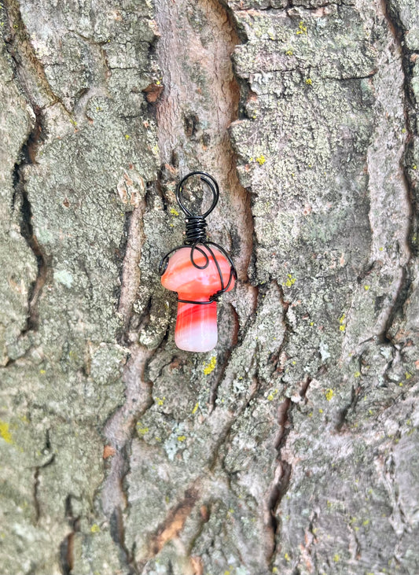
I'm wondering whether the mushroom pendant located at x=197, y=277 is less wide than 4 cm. yep
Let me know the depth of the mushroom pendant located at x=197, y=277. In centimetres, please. 14.4 cm
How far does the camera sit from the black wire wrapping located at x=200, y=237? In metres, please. 0.147 m
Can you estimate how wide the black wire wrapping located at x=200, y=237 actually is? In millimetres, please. 13 mm
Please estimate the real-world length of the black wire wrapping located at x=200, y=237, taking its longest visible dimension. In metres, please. 0.029 m
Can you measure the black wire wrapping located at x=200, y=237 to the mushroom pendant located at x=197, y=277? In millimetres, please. 9 mm
